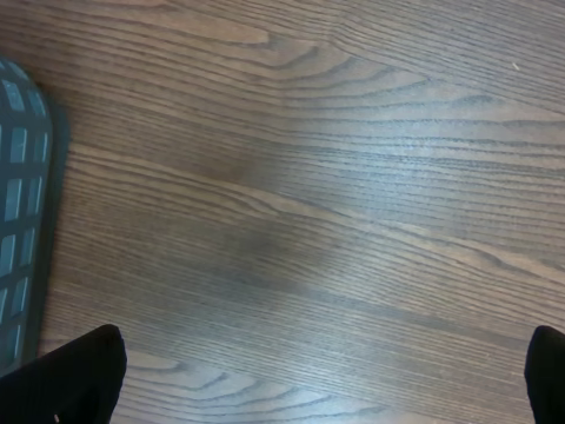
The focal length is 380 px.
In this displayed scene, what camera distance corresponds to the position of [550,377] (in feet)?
0.242

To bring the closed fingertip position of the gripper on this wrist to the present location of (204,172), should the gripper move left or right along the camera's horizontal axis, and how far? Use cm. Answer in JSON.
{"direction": "left", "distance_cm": 7.2}

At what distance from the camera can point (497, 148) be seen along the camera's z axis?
0.301m

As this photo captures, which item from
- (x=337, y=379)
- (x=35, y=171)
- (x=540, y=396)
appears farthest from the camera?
(x=337, y=379)

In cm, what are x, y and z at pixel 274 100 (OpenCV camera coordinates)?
(-0.6, -9.0, 31.0)

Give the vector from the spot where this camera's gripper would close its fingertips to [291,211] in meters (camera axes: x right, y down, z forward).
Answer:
(-0.001, -0.035, 0.225)

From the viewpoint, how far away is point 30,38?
0.320 m

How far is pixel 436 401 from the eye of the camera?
331 millimetres

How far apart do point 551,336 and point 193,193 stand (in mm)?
283

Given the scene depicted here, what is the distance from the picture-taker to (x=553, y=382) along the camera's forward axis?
0.073 meters

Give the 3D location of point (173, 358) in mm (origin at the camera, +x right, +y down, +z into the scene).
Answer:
(-95, 129, 344)

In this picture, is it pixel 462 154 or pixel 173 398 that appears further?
pixel 173 398

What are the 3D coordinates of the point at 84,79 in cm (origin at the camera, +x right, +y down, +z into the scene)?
(-15.8, -10.6, 32.1)

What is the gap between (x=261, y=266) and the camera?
328mm

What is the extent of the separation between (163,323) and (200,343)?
37 millimetres

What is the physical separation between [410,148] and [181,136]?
18.7cm

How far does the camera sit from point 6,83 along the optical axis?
24.3 centimetres

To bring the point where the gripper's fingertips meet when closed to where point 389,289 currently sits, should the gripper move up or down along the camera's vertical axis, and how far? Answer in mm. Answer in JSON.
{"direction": "down", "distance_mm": 32}

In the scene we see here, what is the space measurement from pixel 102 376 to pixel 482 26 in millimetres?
339

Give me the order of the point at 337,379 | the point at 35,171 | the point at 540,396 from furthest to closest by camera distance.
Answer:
the point at 337,379 → the point at 35,171 → the point at 540,396

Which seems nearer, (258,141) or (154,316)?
(258,141)

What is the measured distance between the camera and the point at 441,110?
0.986ft

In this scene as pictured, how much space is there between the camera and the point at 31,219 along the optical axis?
0.930 ft

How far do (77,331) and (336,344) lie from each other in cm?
22.6

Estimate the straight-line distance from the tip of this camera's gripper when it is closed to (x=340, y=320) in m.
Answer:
0.245

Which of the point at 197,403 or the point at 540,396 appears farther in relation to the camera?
the point at 197,403

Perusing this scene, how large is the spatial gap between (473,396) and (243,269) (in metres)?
0.237
